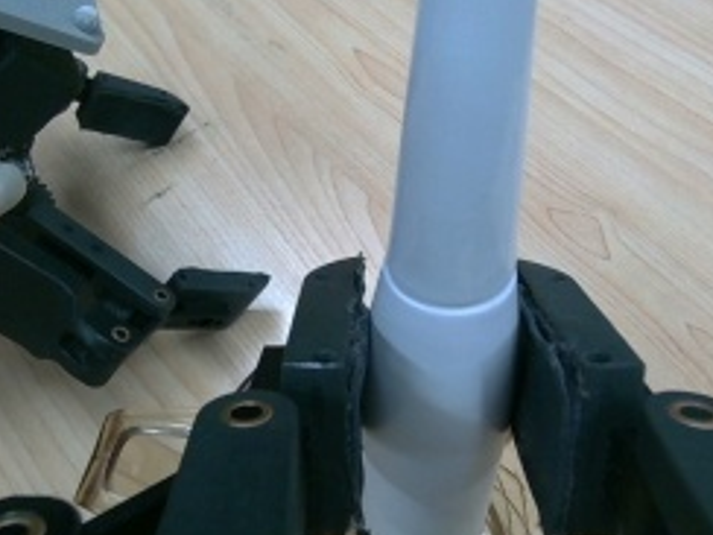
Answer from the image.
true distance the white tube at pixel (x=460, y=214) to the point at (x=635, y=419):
0.032 meters
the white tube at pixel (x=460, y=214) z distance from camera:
0.078 meters
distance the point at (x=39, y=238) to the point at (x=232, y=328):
0.078 meters
